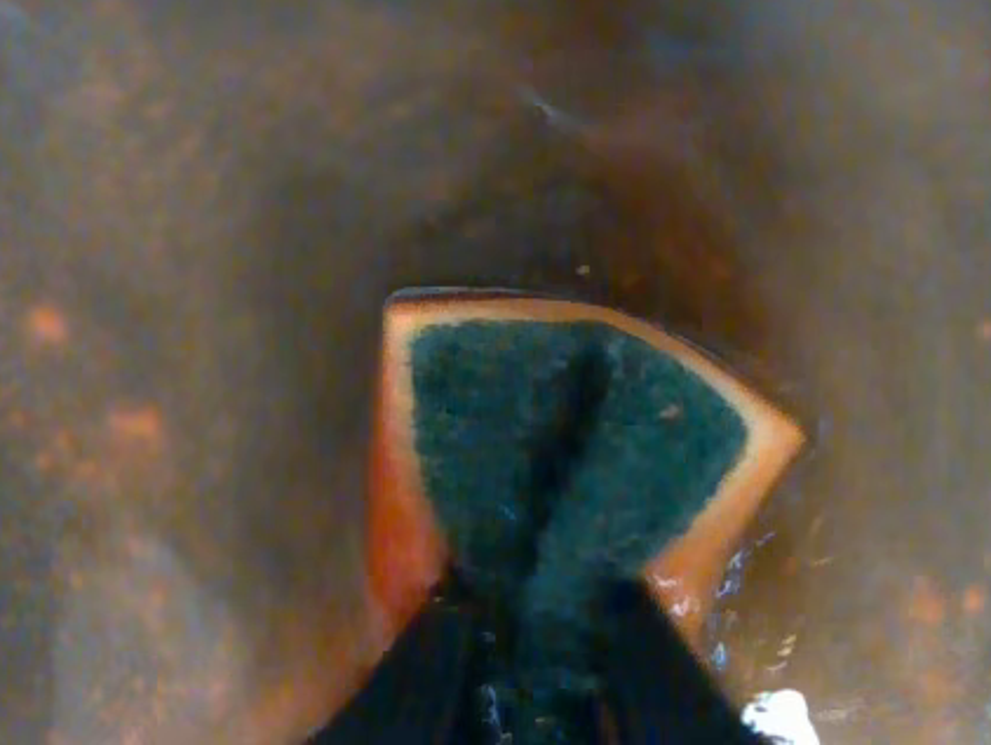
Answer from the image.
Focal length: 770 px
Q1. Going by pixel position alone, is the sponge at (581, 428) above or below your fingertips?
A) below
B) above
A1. B

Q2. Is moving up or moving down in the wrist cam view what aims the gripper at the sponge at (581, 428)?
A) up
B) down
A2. A

